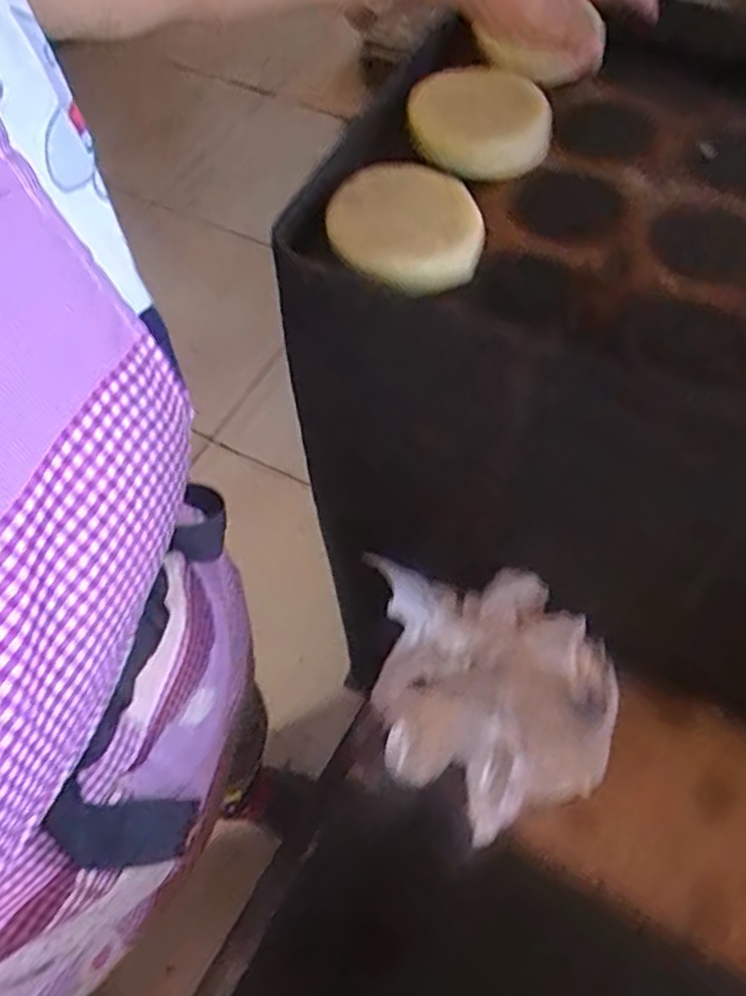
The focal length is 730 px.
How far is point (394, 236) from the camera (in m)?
0.446
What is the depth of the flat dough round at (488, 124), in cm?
51.2
